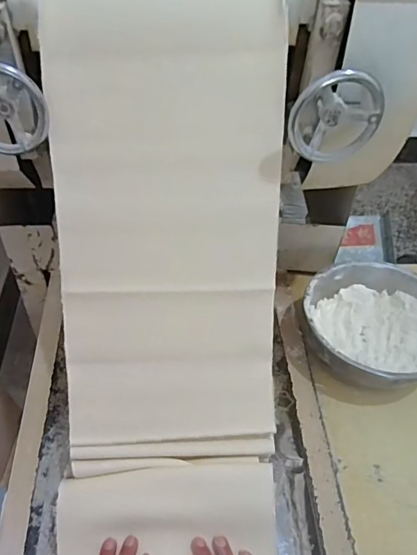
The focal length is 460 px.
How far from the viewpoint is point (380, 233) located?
1.219 m

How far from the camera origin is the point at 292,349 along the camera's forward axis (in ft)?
2.369

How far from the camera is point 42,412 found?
0.612 meters

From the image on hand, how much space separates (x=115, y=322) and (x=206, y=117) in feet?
0.894

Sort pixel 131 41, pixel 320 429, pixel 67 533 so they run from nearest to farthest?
pixel 67 533 < pixel 131 41 < pixel 320 429

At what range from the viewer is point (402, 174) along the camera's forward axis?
7.484 feet

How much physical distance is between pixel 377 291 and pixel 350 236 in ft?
1.481

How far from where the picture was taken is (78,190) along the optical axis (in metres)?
0.570

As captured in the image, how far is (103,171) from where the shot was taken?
0.580 meters

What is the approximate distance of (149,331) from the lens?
23.89 inches

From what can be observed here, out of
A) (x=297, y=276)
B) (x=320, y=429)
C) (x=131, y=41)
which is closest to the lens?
(x=131, y=41)

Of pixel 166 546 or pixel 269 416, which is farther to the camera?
pixel 269 416

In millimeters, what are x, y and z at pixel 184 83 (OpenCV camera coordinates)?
(-31, -219, 581)

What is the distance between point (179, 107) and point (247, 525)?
0.514 meters

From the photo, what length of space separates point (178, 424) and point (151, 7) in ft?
1.598

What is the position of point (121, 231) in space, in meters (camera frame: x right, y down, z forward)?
(-0.112, -0.054, 0.596)

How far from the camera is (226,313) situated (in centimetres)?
61.2

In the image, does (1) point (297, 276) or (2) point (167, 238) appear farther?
(1) point (297, 276)

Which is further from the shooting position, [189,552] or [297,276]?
[297,276]

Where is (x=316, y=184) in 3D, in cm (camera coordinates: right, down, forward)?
(14.3, -11.8, 66.4)

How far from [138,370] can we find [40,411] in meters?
0.158

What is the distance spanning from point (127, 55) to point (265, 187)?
0.216m

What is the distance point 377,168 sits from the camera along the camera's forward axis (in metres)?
0.640
